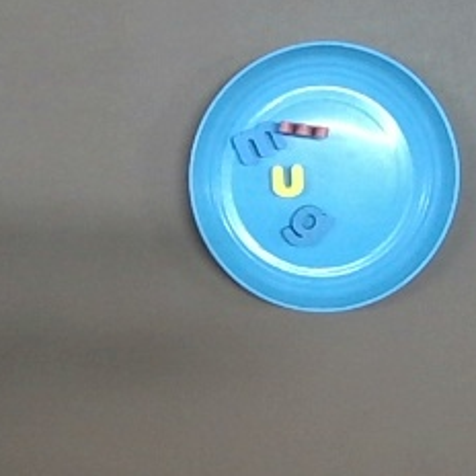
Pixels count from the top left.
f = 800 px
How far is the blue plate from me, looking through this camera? 59.7 cm
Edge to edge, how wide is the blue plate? 19.7 cm
